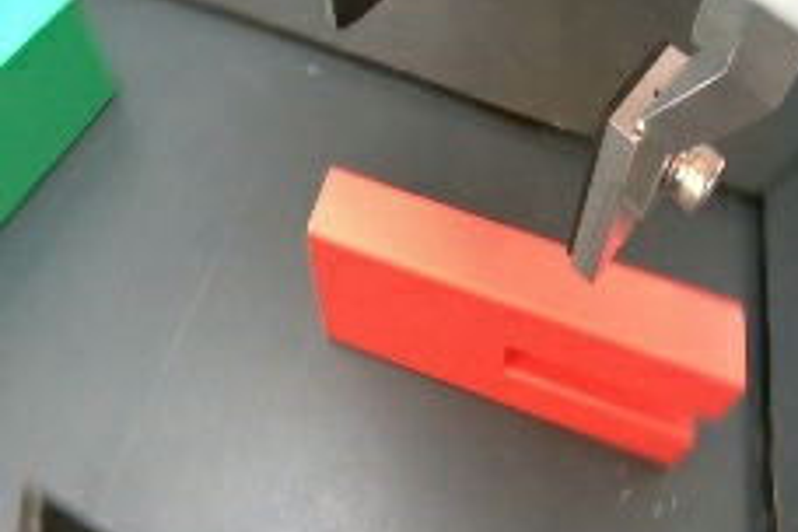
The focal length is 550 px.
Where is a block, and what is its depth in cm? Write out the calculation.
Pixel: (631, 362)
Edge pixels: (314, 254), (736, 395)
Apparent size = √((736 − 314)² + (395 − 254)²) = 445 px
Real size ≈ 14.7 cm
Depth = focal length × real size / apparent size = 550 × 14.7 / 445 = 18.2 cm
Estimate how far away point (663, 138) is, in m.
0.109
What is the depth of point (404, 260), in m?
0.187
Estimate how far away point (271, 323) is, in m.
0.244
